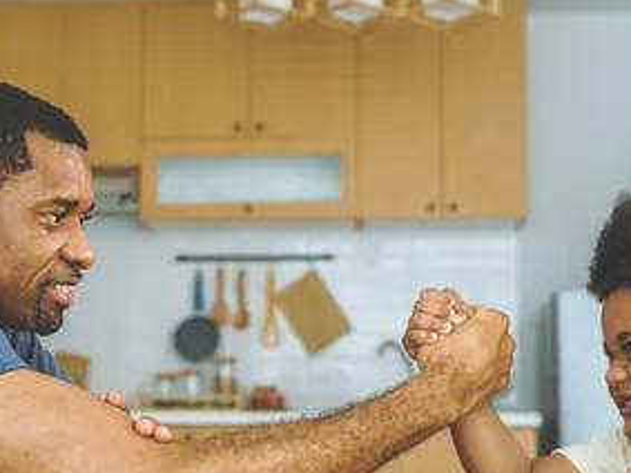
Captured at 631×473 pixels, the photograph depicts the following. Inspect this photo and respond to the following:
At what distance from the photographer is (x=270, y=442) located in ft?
3.66

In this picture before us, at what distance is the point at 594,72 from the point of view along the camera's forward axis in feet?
16.0

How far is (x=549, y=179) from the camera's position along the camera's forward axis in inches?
190

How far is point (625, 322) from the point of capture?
149 centimetres

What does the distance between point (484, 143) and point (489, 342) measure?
3.25 meters

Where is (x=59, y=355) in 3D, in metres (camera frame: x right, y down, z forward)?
(-1.01, 0.47, 4.76)

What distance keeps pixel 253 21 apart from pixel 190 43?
0.90 metres

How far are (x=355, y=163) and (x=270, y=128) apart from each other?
0.35 meters

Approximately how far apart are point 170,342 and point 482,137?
144cm

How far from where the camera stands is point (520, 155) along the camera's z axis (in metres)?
4.50

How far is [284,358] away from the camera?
472 cm

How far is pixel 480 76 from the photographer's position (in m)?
4.55

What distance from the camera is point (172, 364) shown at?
4.77 meters

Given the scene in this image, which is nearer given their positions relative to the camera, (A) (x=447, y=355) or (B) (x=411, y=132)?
(A) (x=447, y=355)

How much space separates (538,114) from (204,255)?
1438 mm

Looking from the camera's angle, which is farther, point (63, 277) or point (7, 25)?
point (7, 25)

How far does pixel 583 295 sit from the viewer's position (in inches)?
165

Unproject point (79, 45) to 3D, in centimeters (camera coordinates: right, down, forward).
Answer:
(-91, -73, 471)

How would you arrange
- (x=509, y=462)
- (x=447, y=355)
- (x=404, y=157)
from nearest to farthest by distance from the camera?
1. (x=447, y=355)
2. (x=509, y=462)
3. (x=404, y=157)

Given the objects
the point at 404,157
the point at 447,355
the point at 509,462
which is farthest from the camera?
the point at 404,157

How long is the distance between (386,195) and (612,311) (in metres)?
2.99

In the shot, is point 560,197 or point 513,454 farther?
point 560,197

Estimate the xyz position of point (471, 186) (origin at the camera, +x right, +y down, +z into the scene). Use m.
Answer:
(0.57, -0.18, 4.48)
